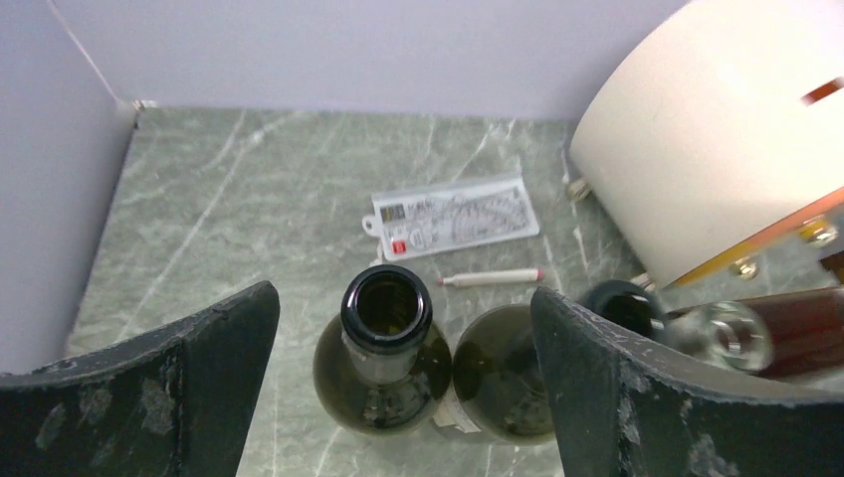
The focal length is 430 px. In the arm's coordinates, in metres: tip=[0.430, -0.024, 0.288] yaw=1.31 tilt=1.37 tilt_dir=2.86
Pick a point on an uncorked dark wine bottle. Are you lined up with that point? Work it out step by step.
Uncorked dark wine bottle: pixel (382, 357)
Where the gripper would land if it went straight down: (403, 291)
Gap right in the picture ~ -0.006 m
Gap up in the picture ~ -0.023 m
Picture right, in the arm's axes = (cos(yaw), sin(yaw)) = (cos(1.31), sin(1.31)) = (0.258, 0.966)
Picture up, in the arm's axes = (-sin(yaw), cos(yaw)) = (-0.966, 0.258)
Move = gap right * picture right + gap up * picture up = -0.006 * (0.258, 0.966) + (-0.023) * (-0.966, 0.258) = (0.021, -0.012) m
Target = tip + move = (0.430, -0.024) + (0.021, -0.012) = (0.451, -0.036) m
Length of the move = sqrt(0.021**2 + (-0.012)**2) = 0.024 m
Lined up (within 0.02 m)? 0.024 >= 0.02, so no
